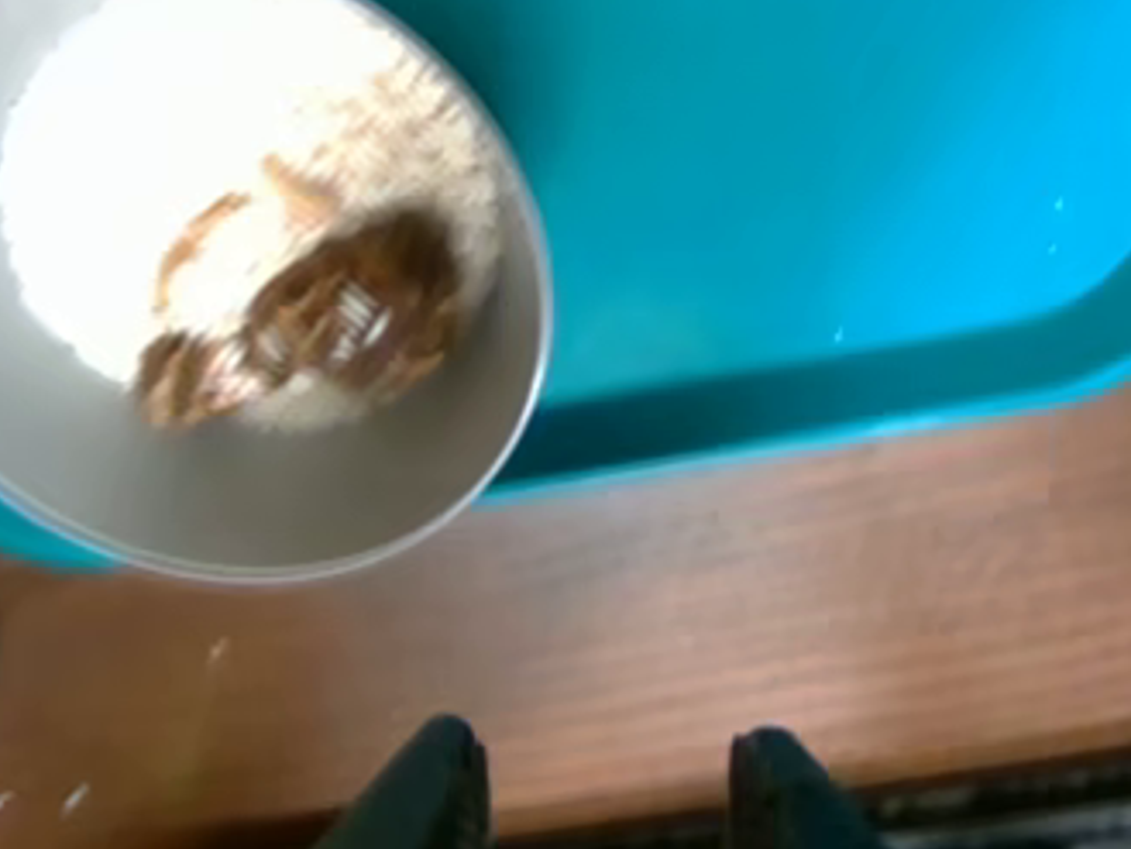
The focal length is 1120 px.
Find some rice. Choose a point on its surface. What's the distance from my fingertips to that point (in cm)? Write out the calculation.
Where the fingertips would meet: pixel (600, 773), depth ≈ 9.5 cm
Rice: pixel (232, 87), depth ≈ 20.2 cm
Forward = object depth - fingertip depth = 20.2 - 9.5 = 10.7 cm
Right of the fingertips ≈ -6.8 cm
Down from the fingertips ≈ -8.6 cm
Total distance = sqrt(forward^2 + right^2 + down^2) = sqrt(10.7^2 + (-6.8)^2 + (-8.6)^2) = 15.3 cm
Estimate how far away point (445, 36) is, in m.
0.213
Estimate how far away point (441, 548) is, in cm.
27.4
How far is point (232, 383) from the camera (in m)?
0.218
